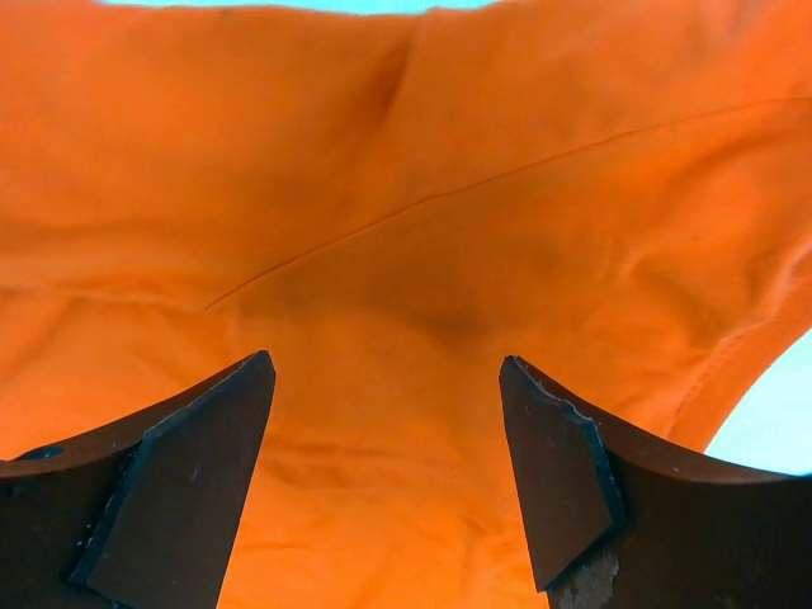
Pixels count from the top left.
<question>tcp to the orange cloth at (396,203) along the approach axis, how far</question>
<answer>Approx. 0.042 m.</answer>
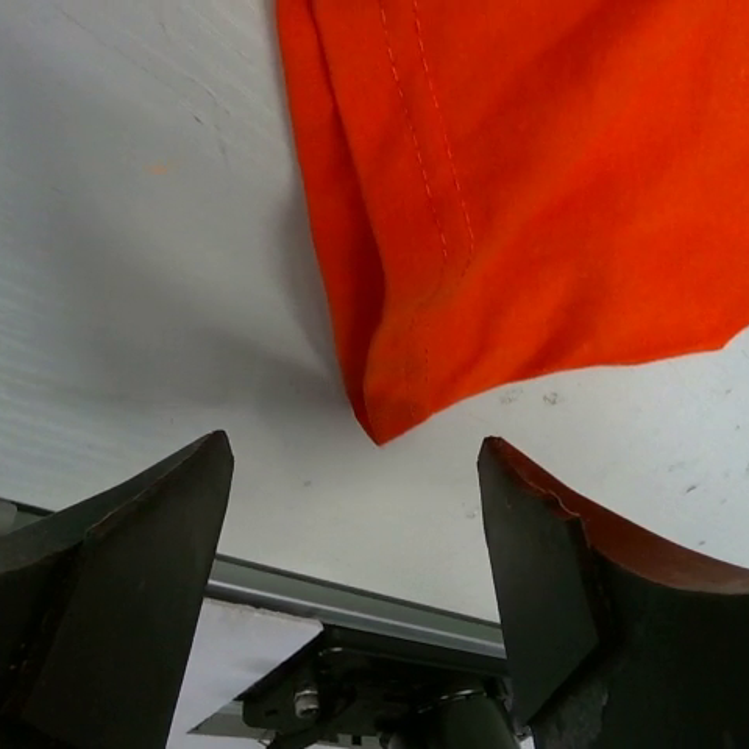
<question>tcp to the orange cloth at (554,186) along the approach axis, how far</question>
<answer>Approx. 0.038 m.</answer>
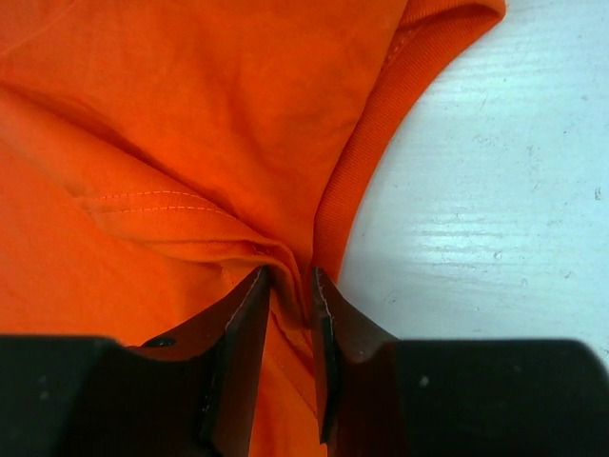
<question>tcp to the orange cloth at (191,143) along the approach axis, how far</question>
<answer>Approx. 0.046 m.</answer>
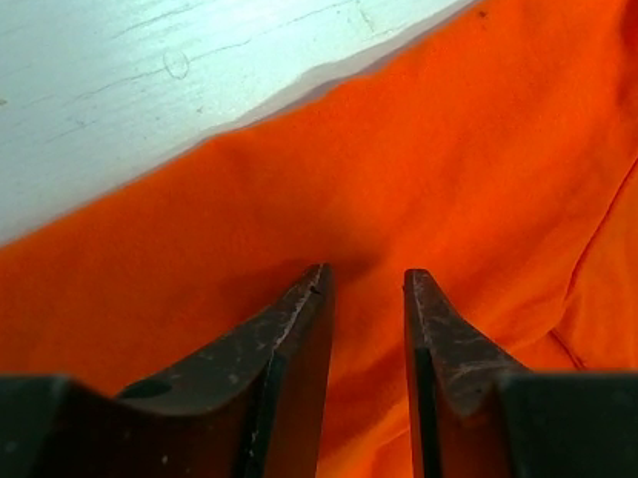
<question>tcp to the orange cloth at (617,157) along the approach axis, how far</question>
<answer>Approx. 0.052 m.</answer>
